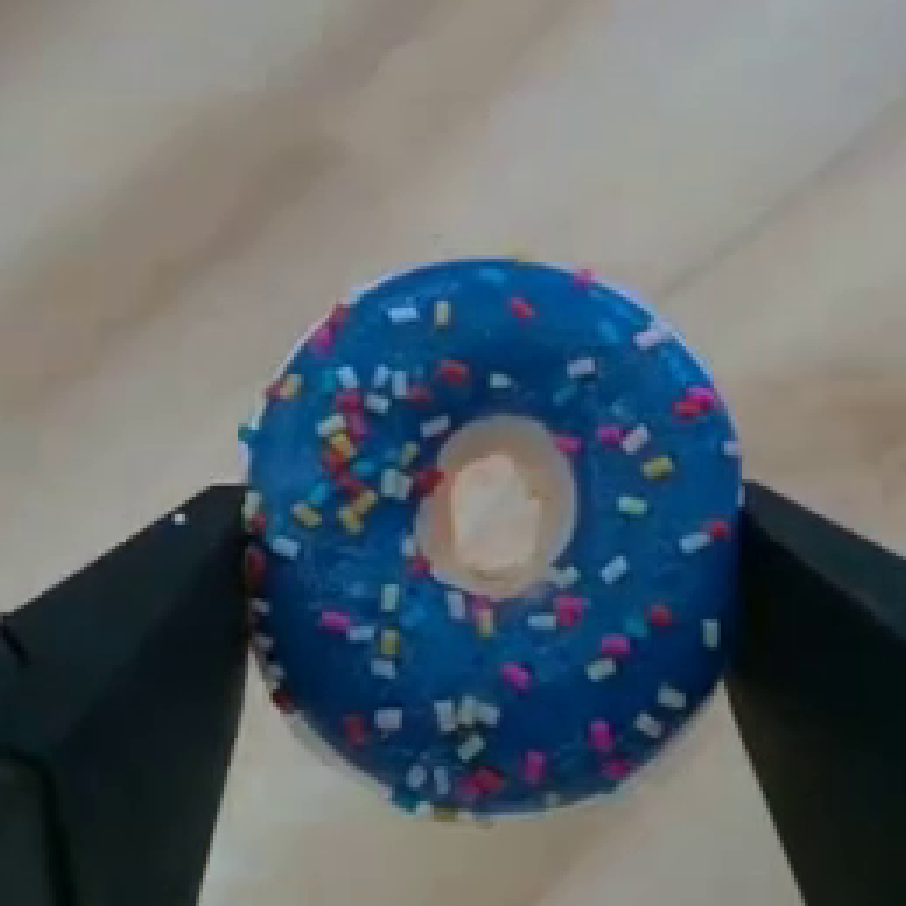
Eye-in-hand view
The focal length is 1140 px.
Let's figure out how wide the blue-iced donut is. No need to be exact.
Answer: 4 cm
